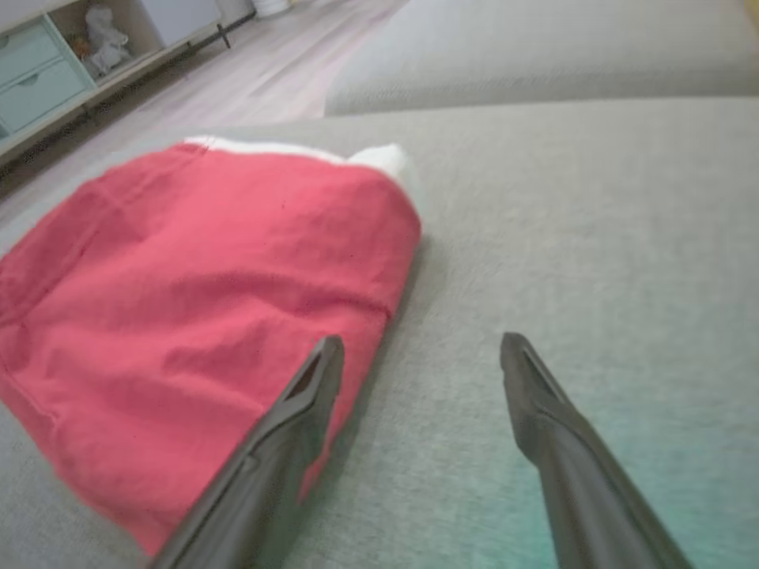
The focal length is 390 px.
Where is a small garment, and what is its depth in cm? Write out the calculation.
Position in the image: (223, 254)
Edges: (50, 461), (388, 173)
Size in pixels = sqrt((388 - 50)^2 + (461 - 173)^2) = 444 px
True size: about 15.5 cm
Distance = focal length * true size / size in pixels = 390 * 15.5 / 444 = 13.6 cm
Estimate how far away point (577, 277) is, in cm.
16.6
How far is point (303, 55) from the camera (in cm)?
195.1
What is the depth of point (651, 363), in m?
0.136
